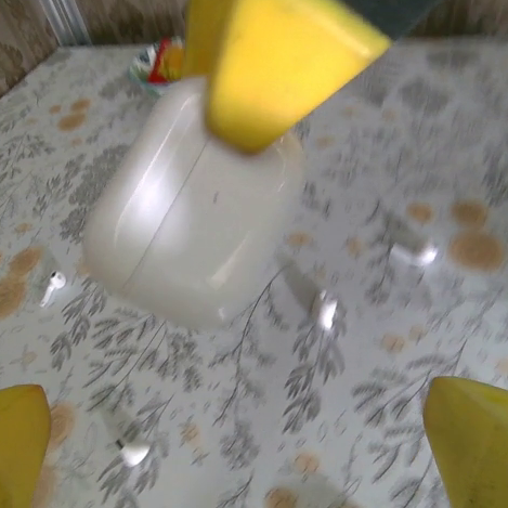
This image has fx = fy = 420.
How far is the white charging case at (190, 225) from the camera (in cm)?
9.8
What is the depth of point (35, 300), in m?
0.369
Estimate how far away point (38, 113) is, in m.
0.595
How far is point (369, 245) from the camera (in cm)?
34.5
